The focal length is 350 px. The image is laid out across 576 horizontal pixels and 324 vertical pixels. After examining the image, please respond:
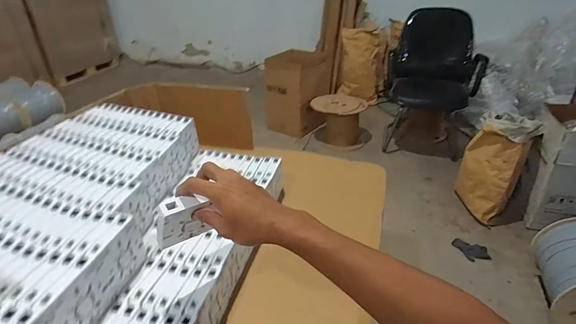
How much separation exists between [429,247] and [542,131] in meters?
0.729

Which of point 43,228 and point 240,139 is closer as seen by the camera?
point 43,228

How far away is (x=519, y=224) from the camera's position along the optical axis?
1.796 m

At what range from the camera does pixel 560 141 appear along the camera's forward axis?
1.544 metres

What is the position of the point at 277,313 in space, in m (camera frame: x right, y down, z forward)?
(-0.017, 0.237, 0.549)

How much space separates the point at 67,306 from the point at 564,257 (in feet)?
5.016

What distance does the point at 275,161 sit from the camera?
2.696 ft

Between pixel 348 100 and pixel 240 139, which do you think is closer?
pixel 240 139

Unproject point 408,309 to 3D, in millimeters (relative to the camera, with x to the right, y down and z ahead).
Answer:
(121, 149, 353)

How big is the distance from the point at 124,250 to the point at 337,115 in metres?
1.993

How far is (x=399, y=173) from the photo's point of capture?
1.991 metres

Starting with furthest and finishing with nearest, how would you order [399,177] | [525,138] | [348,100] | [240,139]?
[348,100]
[399,177]
[525,138]
[240,139]

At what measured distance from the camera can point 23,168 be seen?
0.663 meters

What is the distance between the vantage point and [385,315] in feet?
1.216

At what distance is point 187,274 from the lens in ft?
1.817

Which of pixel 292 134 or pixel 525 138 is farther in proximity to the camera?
pixel 292 134

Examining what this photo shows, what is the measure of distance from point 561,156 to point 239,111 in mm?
1427

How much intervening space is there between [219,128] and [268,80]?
1595 mm

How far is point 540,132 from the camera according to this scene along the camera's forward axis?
158.7 centimetres

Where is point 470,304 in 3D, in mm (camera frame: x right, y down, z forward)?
(176, 138, 339)

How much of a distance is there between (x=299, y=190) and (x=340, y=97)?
153.0cm

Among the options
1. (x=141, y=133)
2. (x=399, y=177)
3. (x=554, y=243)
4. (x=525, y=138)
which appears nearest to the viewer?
(x=141, y=133)

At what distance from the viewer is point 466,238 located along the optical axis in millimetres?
1698
